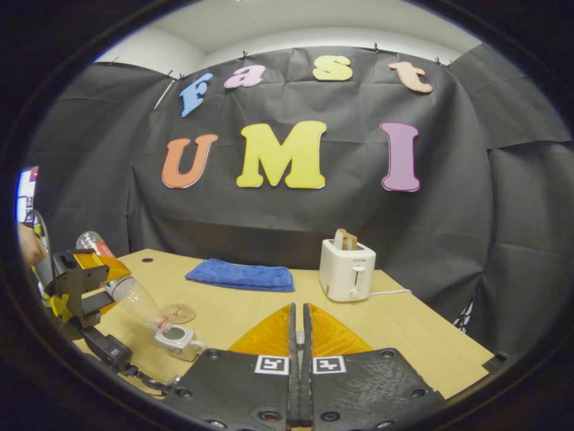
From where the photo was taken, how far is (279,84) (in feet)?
2.444

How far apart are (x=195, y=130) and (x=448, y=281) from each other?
1.394 meters

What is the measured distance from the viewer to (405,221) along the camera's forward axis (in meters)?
0.625

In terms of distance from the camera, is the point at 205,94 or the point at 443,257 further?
the point at 205,94

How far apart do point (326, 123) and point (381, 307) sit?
74.9 cm

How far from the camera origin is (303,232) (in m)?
0.744

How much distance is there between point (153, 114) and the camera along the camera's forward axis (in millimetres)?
937

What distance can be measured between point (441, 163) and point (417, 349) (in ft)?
2.227

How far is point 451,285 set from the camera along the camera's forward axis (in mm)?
516

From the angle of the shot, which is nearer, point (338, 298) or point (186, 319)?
point (186, 319)

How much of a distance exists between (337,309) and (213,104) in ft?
3.806

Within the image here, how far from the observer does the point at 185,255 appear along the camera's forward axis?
90.8cm

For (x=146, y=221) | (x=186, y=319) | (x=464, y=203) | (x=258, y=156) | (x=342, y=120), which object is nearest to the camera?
(x=186, y=319)

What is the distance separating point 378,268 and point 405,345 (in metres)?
0.463

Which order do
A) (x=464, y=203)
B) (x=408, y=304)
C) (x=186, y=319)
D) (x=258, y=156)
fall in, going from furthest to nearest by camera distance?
(x=258, y=156), (x=464, y=203), (x=408, y=304), (x=186, y=319)

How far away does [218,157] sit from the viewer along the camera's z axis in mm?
840

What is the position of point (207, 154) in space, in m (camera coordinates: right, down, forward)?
(-0.381, -0.337, 0.855)

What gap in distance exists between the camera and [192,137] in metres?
0.875

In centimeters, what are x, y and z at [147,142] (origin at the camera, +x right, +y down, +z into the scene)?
(-89.0, -55.4, 95.0)

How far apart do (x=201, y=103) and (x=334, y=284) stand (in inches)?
46.26

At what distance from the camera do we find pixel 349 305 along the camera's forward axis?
471 mm

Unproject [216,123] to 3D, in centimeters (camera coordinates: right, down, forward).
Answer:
(-35.3, -52.9, 84.3)
